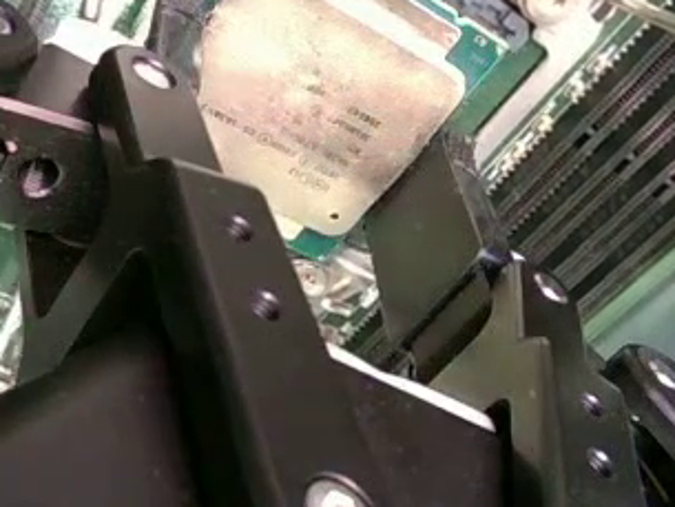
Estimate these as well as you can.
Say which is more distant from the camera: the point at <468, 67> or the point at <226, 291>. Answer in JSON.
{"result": "point at <468, 67>"}
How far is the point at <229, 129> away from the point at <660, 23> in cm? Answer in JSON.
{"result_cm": 7.0}
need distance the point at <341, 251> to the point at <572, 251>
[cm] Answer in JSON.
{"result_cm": 4.7}
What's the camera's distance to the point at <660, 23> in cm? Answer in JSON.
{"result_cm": 13.6}
